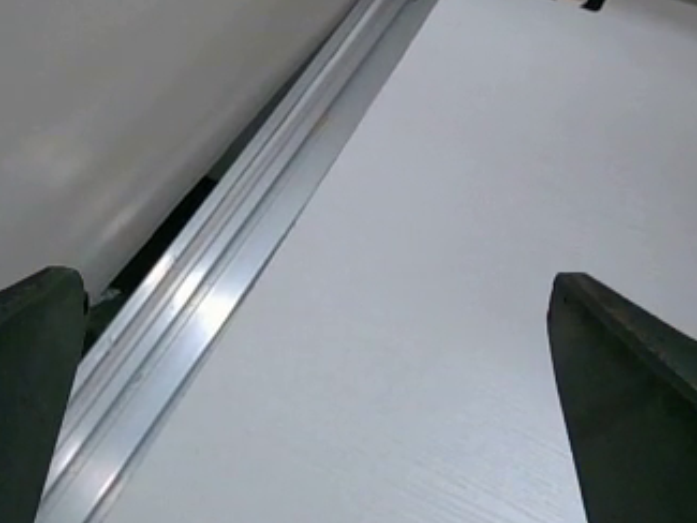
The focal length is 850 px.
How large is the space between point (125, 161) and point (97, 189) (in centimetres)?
2.5

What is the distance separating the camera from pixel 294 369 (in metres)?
0.500

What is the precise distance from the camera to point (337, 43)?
2.122 ft

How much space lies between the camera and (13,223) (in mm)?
460

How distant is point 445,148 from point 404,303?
118 mm

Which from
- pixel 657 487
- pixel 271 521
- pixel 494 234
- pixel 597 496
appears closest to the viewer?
pixel 657 487

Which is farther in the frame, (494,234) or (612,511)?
(494,234)

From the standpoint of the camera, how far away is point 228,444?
48.2 cm

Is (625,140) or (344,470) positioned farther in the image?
(625,140)

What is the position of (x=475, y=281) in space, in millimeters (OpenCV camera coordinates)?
(77, 12, 520)

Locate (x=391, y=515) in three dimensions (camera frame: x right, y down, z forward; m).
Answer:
(0.023, 0.134, 0.458)

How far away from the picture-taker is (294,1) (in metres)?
0.604

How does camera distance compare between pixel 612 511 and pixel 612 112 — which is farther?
pixel 612 112

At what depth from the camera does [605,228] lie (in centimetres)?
53.1

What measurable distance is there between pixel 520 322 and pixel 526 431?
0.066 meters

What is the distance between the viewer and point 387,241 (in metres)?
0.537

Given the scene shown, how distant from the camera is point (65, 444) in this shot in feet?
1.637

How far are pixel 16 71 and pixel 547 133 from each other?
34.1 centimetres

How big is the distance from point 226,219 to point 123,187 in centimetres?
7.2

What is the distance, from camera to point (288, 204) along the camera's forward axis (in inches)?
22.20

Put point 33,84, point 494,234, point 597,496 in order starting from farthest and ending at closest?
point 494,234
point 33,84
point 597,496

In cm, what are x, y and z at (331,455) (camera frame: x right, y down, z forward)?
(-0.9, 10.6, 47.5)

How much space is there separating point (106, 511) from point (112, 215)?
0.179 meters
